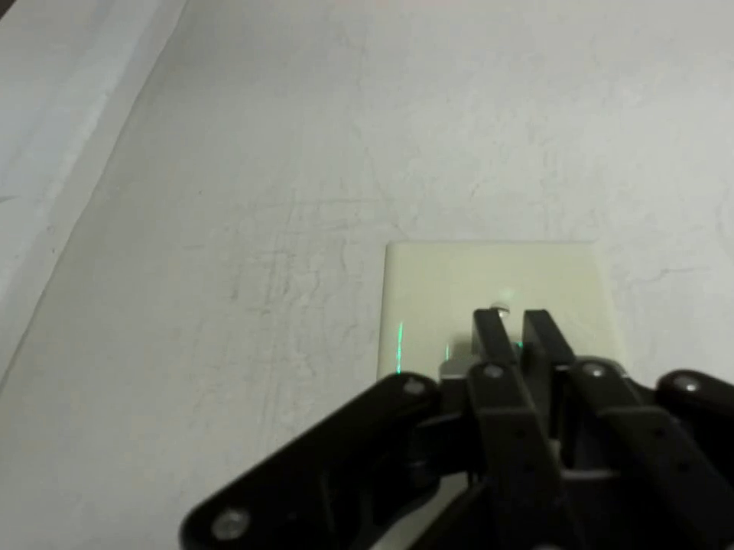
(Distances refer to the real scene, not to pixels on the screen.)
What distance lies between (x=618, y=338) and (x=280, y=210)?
0.440ft

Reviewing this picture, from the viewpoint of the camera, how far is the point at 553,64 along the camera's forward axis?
0.265 meters

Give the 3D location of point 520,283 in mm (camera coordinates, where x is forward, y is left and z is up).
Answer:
(193, -54, -3)

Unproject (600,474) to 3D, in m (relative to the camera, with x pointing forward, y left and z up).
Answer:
(0.095, -0.041, -0.035)

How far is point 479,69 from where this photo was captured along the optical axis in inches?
10.51

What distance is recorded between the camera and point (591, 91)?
9.91 inches

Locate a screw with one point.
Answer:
[501,308]

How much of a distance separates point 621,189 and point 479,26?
0.415ft

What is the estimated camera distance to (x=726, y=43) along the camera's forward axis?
264 millimetres

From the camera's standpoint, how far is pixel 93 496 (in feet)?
0.553

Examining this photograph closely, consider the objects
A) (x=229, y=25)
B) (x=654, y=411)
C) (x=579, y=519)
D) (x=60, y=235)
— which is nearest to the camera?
(x=579, y=519)

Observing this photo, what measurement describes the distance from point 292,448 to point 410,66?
0.719 feet

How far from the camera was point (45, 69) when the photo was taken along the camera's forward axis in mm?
268

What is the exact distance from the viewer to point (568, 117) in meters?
0.243

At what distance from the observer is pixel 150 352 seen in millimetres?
194

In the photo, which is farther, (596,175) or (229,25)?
(229,25)

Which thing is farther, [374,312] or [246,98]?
[246,98]

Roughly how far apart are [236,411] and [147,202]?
0.336ft
